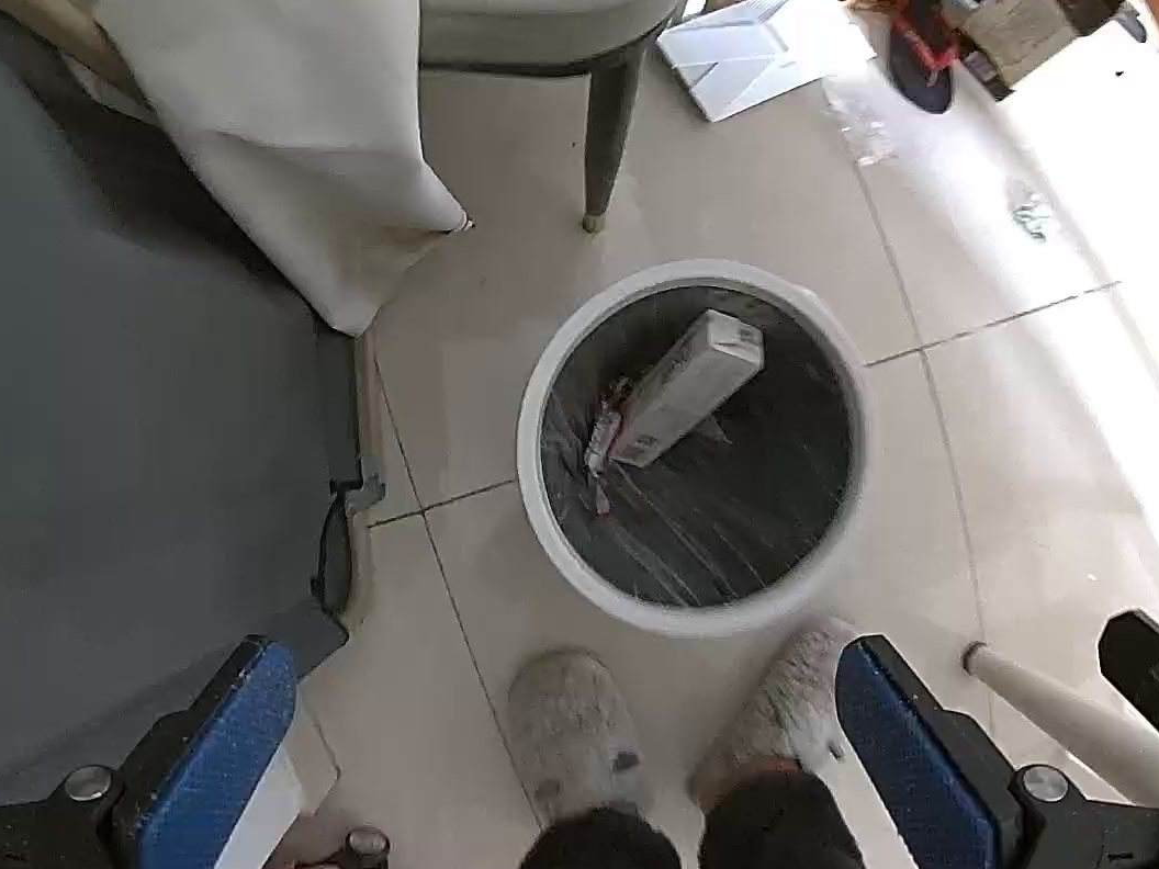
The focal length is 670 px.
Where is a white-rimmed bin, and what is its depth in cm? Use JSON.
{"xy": [718, 541], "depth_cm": 51.0}
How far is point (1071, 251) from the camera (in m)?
0.682
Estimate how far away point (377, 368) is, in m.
0.677
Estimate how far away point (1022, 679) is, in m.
0.581
